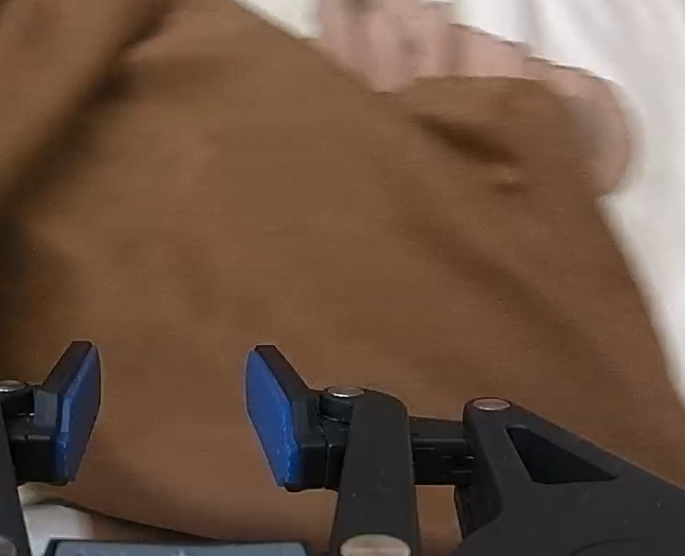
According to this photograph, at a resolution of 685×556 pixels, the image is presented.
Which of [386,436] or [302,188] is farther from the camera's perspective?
[302,188]

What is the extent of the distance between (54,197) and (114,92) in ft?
0.23

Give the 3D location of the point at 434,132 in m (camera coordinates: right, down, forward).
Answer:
(0.041, -0.062, 0.289)

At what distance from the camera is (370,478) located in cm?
7.8

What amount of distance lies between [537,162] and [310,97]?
10.6 centimetres

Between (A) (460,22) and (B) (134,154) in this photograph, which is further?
(A) (460,22)

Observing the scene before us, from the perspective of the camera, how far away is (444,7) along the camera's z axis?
368 millimetres

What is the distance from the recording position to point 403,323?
0.26 meters

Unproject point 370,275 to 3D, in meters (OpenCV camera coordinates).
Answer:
(0.011, -0.001, 0.270)

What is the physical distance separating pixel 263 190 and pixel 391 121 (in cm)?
6.3

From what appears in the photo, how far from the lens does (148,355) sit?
0.25 m

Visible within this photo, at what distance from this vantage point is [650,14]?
365mm

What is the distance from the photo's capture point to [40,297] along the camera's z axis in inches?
10.22

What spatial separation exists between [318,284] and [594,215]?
0.12 m

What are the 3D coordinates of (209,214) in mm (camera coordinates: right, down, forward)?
(-58, -28, 289)

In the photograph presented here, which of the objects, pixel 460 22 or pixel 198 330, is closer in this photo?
pixel 198 330

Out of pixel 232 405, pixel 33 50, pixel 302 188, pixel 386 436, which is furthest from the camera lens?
pixel 33 50

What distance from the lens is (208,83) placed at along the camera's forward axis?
313 millimetres

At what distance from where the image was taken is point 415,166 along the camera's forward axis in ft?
0.91

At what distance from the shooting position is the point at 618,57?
0.35 metres

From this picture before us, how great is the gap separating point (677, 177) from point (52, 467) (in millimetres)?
329

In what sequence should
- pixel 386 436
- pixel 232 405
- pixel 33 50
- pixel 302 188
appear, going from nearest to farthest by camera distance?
pixel 386 436 → pixel 232 405 → pixel 302 188 → pixel 33 50
